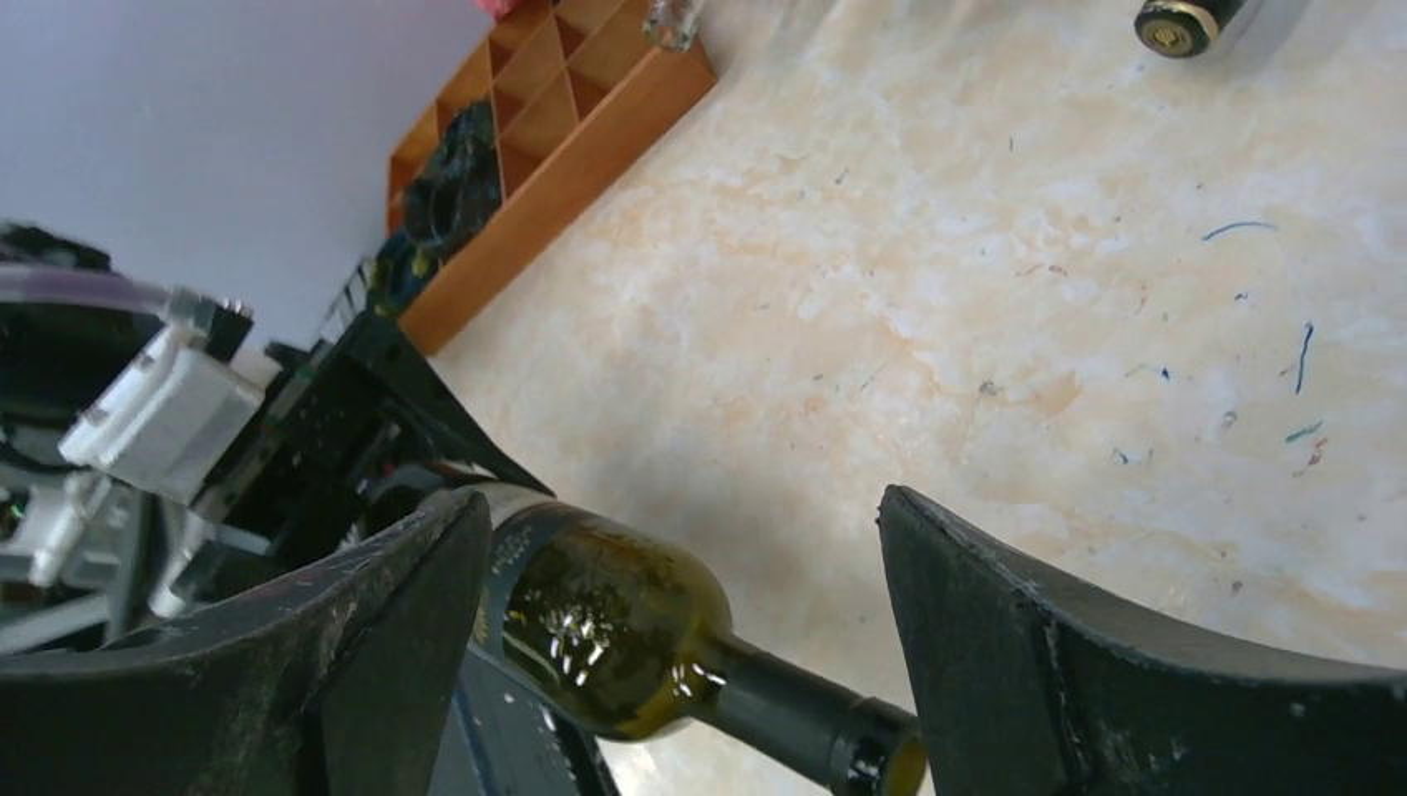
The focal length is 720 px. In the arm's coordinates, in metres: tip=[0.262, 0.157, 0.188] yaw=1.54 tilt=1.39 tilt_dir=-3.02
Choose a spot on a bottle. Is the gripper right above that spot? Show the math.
Bottle: at (603, 622)
Going straight down, the gripper lands at: (975, 620)
Gap right in the image ≈ -0.090 m
Gap up in the image ≈ -0.006 m
Image right, in the arm's axes = (cos(yaw), sin(yaw)) = (cos(1.54), sin(1.54)) = (0.031, 1.000)
Image up, in the arm's axes = (-sin(yaw), cos(yaw)) = (-1.000, 0.031)
Move = gap right · image right + gap up · image up = -0.090 · (0.031, 1.000) + (-0.006) · (-1.000, 0.031) = (0.003, -0.090) m
New position = tip + move = (0.262, 0.157) + (0.003, -0.090) = (0.265, 0.067) m
Distance to move = √(0.003² + (-0.090)²) = 0.090 m
Lined up (within 0.02 m)? 0.090 ≥ 0.02, so no
